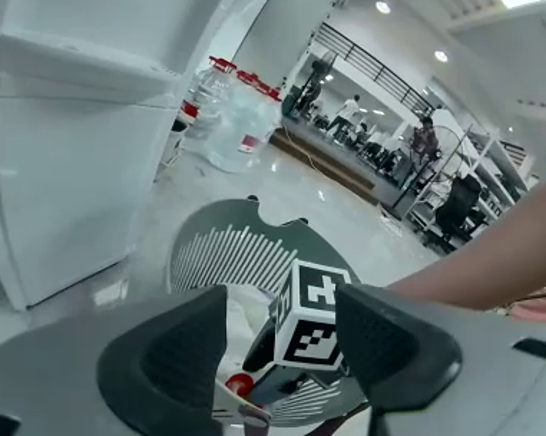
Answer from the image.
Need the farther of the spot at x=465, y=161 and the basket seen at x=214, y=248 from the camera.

The spot at x=465, y=161 is deeper.

